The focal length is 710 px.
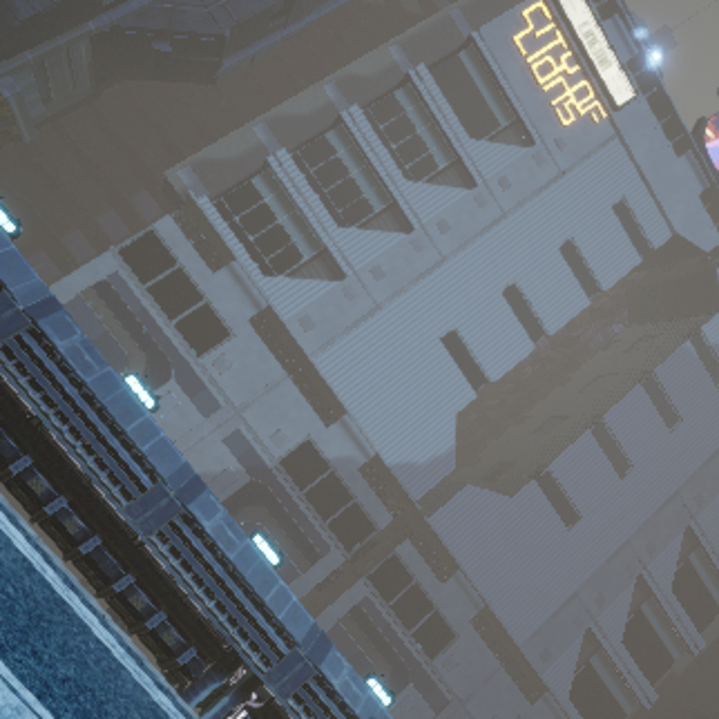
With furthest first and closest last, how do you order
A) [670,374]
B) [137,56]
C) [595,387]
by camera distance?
1. [595,387]
2. [670,374]
3. [137,56]

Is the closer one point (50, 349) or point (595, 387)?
point (50, 349)

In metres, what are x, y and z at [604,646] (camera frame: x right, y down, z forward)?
(18.78, 22.03, 51.73)

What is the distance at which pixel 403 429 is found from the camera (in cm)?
4852

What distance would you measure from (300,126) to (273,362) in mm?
17036

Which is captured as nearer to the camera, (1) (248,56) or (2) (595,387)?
(1) (248,56)

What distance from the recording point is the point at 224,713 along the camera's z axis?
65.2ft

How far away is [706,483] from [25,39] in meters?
54.2

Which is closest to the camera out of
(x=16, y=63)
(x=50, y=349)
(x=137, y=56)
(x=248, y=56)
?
(x=50, y=349)

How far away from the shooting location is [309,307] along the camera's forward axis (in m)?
47.3

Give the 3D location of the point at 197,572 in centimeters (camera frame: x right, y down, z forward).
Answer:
(-426, 580, 1939)

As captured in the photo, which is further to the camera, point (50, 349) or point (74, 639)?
point (50, 349)

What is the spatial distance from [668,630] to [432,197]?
3872 centimetres

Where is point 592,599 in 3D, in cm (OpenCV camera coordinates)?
(1782, 1832, 5170)

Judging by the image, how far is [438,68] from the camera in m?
51.7

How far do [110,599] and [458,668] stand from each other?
35.4 meters

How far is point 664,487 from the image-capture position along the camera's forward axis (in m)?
54.2

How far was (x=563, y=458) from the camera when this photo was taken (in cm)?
5177

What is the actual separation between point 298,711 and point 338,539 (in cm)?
2711

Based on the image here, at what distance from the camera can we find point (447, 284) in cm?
5015

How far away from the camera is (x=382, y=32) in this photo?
66.0 m

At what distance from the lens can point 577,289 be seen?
2092 inches

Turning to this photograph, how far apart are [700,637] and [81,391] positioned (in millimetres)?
54106
